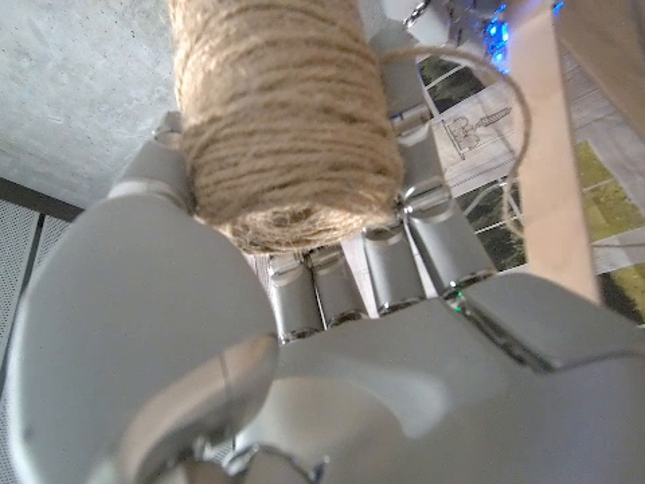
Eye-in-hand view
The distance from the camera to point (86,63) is 28 in.
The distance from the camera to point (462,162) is 24 in.
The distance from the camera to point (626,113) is 20 in.
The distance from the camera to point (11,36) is 25 in.
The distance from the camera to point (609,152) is 20 in.
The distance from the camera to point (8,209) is 36 in.
